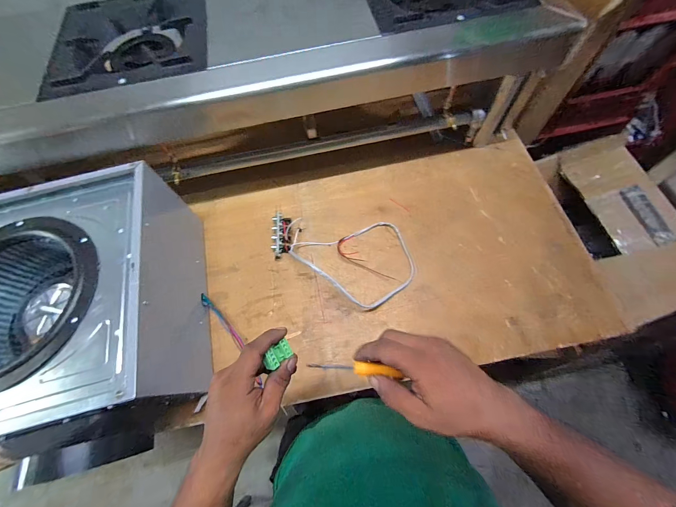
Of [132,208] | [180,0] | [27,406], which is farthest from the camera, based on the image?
[180,0]

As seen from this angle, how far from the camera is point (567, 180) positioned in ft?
3.243

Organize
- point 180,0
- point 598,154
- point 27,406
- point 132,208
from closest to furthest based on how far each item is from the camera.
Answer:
point 27,406 < point 132,208 < point 180,0 < point 598,154

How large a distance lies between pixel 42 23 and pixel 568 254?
1351 millimetres

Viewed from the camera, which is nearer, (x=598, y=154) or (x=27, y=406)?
(x=27, y=406)

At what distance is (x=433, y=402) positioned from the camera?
247 mm

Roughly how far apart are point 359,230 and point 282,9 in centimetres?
47.1

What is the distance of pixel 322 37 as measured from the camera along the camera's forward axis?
0.537 meters

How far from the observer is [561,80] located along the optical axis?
661 mm

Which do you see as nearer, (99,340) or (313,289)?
(99,340)

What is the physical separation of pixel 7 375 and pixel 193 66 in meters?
0.555

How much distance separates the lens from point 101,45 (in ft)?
1.867

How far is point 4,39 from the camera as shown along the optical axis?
2.169 feet

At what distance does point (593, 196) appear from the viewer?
0.957 metres

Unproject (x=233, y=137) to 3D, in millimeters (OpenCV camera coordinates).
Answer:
(-247, -273, 670)

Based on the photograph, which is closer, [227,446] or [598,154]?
[227,446]

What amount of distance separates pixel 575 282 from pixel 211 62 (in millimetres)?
844

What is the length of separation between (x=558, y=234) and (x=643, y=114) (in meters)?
1.126

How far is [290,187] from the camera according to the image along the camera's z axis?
2.427ft

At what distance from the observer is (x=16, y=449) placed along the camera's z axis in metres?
0.368

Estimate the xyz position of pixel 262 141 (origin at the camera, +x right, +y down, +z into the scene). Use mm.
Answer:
(-188, -276, 702)

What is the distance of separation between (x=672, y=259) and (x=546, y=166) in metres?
0.444

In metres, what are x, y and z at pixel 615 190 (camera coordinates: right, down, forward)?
(0.912, -0.206, 0.940)
